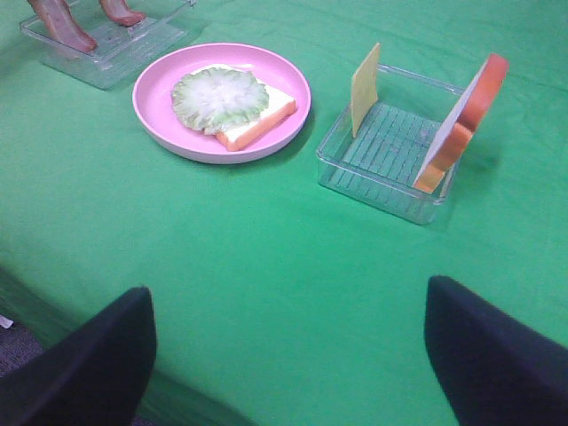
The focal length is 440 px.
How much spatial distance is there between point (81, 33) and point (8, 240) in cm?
33.0

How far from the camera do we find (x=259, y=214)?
44.4 cm

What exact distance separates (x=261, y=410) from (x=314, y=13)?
1.960 feet

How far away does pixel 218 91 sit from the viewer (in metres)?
0.525

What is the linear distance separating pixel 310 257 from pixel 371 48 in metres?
0.386

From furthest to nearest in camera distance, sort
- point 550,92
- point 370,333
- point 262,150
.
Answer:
point 550,92 > point 262,150 > point 370,333

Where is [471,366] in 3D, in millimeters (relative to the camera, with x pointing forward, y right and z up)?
(96, 40, -37)

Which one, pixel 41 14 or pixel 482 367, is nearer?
pixel 482 367

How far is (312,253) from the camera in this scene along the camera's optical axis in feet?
1.368

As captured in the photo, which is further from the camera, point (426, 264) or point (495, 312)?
point (426, 264)

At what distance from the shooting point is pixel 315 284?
1.299 ft

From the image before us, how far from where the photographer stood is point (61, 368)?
0.256ft

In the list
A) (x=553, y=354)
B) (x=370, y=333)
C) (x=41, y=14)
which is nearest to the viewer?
(x=553, y=354)

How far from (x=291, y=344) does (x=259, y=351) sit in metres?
0.026

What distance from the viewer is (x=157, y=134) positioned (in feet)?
1.525

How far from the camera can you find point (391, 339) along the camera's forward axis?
36.8 centimetres

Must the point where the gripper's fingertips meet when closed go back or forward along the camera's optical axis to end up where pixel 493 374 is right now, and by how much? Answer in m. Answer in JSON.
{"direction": "back", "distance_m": 0.033}

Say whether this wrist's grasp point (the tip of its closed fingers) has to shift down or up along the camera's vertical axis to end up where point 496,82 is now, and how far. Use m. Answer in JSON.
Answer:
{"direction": "up", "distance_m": 0.133}

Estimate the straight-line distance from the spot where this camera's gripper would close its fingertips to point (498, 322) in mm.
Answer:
52

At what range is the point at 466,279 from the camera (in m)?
0.411

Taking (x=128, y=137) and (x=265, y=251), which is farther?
(x=128, y=137)

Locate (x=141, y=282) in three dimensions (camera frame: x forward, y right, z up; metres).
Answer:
(0.387, -0.124, -0.075)

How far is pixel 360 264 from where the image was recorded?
0.414 m

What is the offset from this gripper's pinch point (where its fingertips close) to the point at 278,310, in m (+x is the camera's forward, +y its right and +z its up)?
(0.258, -0.005, -0.066)

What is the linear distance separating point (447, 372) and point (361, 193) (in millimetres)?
355

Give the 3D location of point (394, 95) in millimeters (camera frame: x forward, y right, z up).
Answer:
(582, 144, 132)

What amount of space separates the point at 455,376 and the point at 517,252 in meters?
0.381
